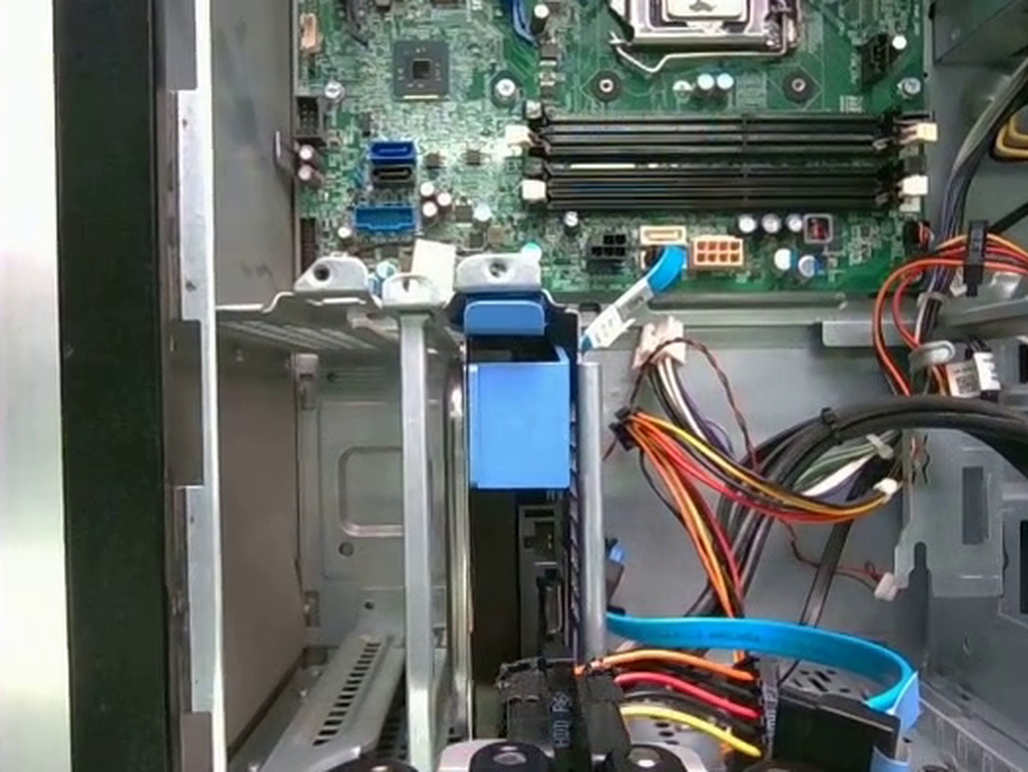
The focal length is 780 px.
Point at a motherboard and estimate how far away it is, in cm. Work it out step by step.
Pixel: (594, 98)
Opposite edges: (296, 113), (921, 113)
Span in the image = 921 - 296 = 625 px
Physical span ≈ 24.1 cm
Depth = focal length × physical span / span in the image = 780 × 24.1 / 625 = 30.1 cm
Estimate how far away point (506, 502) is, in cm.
16.6
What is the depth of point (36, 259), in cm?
31.9
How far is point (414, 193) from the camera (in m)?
0.302
